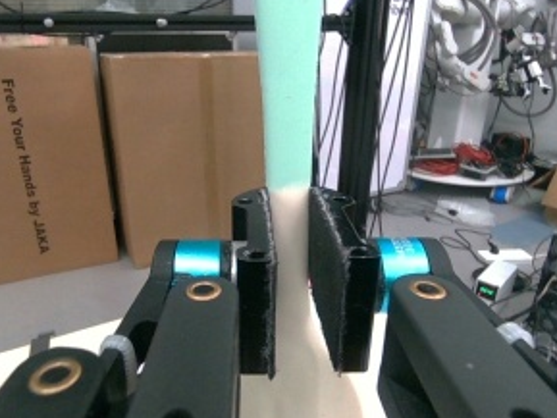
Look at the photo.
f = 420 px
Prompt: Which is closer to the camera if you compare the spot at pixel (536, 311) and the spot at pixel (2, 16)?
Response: The spot at pixel (2, 16).

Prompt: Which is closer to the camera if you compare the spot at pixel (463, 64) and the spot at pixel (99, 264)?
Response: The spot at pixel (99, 264).

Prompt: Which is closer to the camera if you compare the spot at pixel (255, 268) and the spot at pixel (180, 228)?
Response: The spot at pixel (255, 268).

